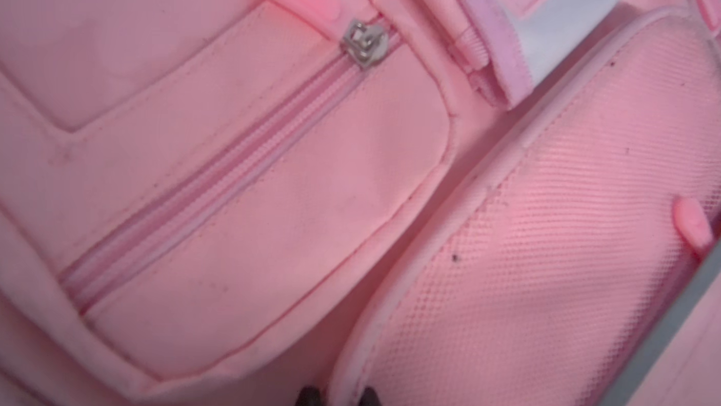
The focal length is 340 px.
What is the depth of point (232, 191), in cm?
8.8
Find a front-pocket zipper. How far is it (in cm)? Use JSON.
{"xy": [153, 232], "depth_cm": 8.0}
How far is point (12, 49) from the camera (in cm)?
7.7
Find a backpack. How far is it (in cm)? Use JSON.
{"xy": [265, 129], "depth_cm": 9.1}
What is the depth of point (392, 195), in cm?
10.2
